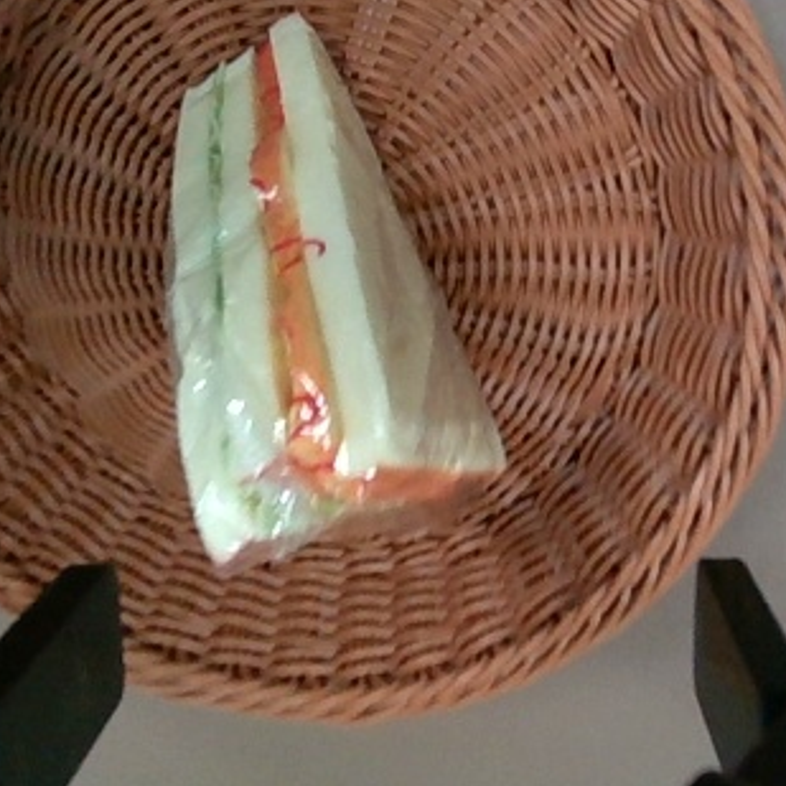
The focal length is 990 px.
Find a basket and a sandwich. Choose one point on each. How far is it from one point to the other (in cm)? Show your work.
Basket: at (657, 36), depth ~ 26.5 cm
Sandwich: at (314, 301), depth ~ 22.6 cm
Offset across the image ~ 10.8 cm
Depth offset = 26.5 - 22.6 = 3.9 cm
Total distance = sqrt(offset across the image**2 + depth offset**2) = sqrt(10.8**2 + 3.9**2) = 11.5 cm
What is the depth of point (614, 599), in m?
0.28
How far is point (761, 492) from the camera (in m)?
0.34
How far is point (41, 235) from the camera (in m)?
0.32
